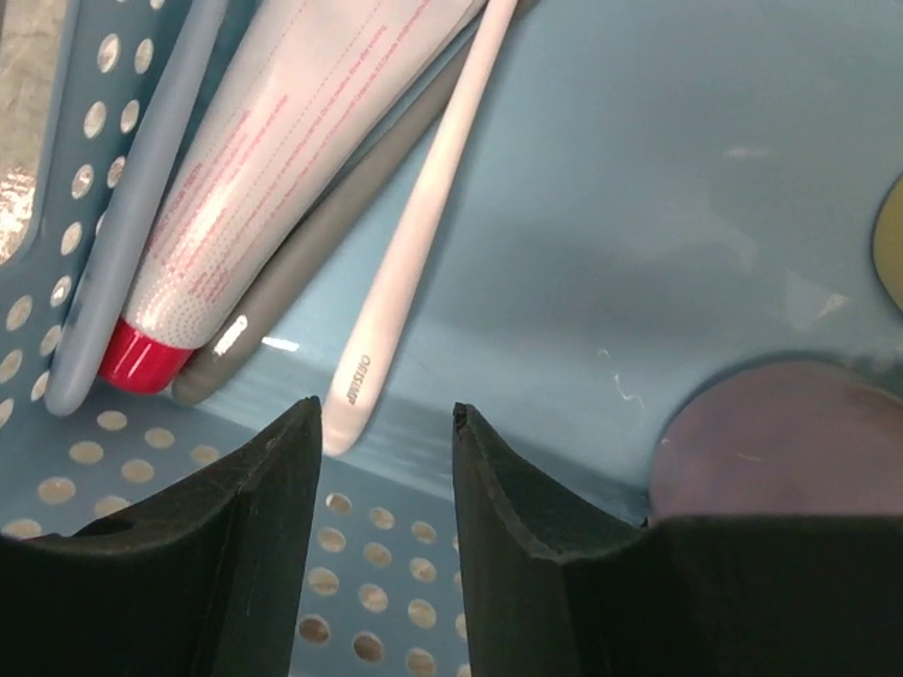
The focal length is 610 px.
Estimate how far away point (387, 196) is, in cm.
17.6
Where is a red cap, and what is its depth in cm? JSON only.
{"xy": [140, 363], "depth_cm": 16.7}
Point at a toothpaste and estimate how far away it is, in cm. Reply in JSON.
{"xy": [332, 55], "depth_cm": 14.8}
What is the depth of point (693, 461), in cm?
18.2
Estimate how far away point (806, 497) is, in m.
0.14
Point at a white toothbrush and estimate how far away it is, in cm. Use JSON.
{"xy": [368, 351], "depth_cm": 19.1}
